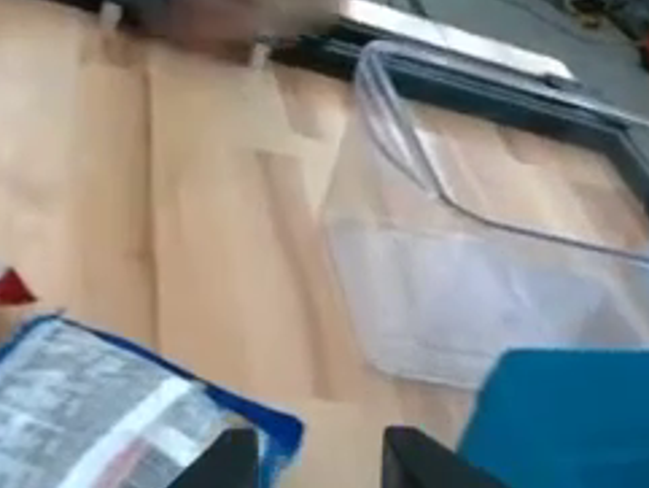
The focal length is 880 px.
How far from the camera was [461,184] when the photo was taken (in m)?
0.604

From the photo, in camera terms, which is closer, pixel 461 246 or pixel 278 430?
pixel 278 430

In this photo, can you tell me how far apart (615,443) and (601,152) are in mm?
361

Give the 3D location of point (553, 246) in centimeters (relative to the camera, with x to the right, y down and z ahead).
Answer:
(9.1, 0.2, 36.0)

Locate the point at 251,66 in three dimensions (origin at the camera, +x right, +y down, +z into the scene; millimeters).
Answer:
(-53, -125, 627)

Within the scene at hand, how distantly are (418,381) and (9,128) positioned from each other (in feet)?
0.814

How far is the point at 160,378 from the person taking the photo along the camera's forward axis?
291mm

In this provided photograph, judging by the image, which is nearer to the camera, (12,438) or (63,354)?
(12,438)

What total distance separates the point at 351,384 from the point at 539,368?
85 mm

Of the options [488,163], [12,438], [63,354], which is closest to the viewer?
[12,438]

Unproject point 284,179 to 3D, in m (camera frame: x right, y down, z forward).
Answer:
(-0.025, -0.037, 0.518)

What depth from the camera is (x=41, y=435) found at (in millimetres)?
254

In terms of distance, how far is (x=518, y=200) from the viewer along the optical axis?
0.618 meters

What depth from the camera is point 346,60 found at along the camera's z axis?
26.05 inches

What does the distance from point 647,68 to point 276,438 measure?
412.2 centimetres

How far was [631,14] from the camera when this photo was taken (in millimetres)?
4353

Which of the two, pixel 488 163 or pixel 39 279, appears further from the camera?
pixel 488 163

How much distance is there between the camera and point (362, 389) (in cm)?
39.6

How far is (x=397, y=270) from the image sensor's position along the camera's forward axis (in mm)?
386

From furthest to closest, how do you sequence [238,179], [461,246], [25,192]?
[238,179]
[25,192]
[461,246]

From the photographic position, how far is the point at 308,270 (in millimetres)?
454

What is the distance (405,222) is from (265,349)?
0.085m

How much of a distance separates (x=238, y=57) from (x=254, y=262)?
0.235 metres
